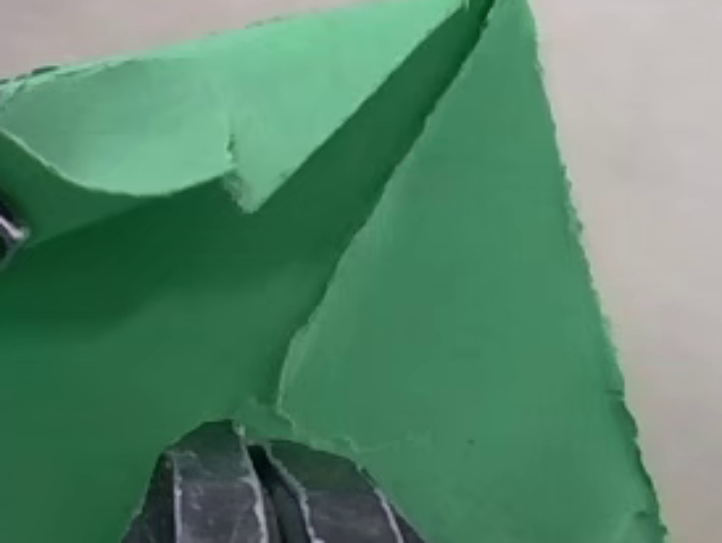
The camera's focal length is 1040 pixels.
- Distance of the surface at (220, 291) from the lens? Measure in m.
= 0.110
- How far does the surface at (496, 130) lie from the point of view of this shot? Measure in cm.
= 12.5
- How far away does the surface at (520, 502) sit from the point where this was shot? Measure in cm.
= 10.2
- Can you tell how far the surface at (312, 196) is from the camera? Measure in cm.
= 11.5
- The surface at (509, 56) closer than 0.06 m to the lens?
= No.
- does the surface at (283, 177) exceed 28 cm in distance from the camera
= No.
